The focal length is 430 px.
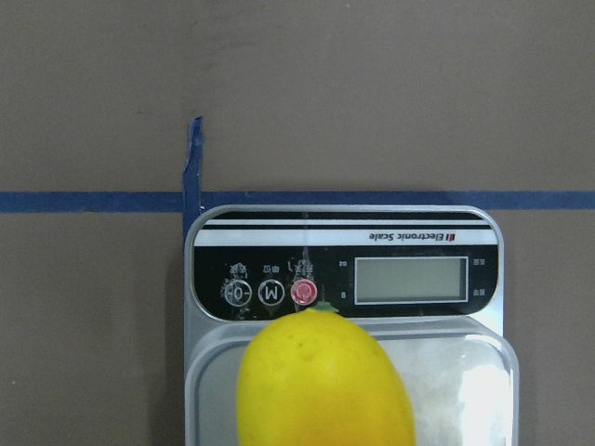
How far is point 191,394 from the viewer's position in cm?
18.1

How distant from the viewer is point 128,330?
0.205m

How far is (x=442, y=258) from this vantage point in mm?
198

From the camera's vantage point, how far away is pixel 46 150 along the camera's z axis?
0.202 m

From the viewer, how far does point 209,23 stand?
0.207 meters

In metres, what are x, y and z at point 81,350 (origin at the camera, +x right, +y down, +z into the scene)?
(-0.102, 0.059, 0.203)

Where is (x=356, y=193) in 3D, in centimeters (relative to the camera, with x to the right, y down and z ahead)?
(3.0, -1.6, 21.6)

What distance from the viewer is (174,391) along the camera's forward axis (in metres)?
0.206

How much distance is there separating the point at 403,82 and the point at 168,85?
0.115 metres

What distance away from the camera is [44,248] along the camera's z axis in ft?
0.661

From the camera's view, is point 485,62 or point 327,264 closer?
point 327,264

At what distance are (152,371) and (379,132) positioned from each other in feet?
0.528

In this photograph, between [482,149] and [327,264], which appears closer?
[327,264]

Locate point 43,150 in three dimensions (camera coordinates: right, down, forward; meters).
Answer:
(-0.119, -0.035, 0.201)

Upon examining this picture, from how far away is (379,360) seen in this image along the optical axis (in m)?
0.157

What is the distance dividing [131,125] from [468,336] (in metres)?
0.183

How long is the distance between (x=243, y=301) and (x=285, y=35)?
12.9 cm

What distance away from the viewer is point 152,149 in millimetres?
206

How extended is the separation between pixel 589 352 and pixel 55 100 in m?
0.301

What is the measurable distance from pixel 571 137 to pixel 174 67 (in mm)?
208

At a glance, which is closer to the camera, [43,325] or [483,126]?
[43,325]
